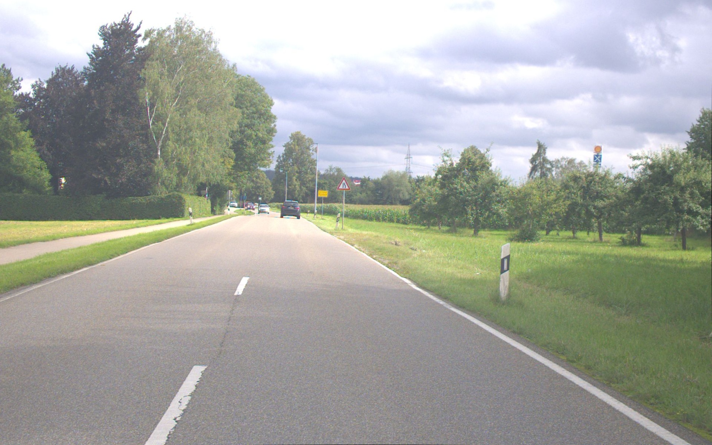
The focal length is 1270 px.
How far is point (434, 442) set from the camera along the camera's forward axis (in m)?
8.01

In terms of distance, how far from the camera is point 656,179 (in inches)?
2973

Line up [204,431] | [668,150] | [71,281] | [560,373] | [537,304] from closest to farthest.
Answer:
[204,431]
[560,373]
[537,304]
[71,281]
[668,150]

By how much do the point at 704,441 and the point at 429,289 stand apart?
46.1ft

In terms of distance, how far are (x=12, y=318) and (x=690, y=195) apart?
63698mm

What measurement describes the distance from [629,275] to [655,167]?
51761 millimetres

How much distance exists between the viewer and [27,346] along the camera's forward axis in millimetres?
12703

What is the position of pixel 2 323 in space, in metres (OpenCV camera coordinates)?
(-4.10, 1.22, 14.86)

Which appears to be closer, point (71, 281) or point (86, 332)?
point (86, 332)

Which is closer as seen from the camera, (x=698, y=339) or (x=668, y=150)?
(x=698, y=339)

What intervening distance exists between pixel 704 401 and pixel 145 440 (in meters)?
4.17

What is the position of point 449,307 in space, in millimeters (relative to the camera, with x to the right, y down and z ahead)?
(1388, 1283, 18351)

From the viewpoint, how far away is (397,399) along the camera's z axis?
9.59 metres

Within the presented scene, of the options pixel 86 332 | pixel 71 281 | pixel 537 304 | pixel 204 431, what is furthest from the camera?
pixel 71 281

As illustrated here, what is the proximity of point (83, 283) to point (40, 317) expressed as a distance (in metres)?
4.92

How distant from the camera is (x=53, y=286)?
19903mm

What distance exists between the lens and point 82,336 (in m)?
13.6

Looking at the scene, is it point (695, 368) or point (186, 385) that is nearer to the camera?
point (186, 385)

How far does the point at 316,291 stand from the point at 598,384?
9.84 metres

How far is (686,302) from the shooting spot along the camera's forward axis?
19.9m

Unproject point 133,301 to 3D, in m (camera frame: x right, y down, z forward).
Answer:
(-3.04, 1.15, 17.55)

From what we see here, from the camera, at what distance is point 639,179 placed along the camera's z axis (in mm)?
76598

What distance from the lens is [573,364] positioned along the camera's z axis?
1194cm
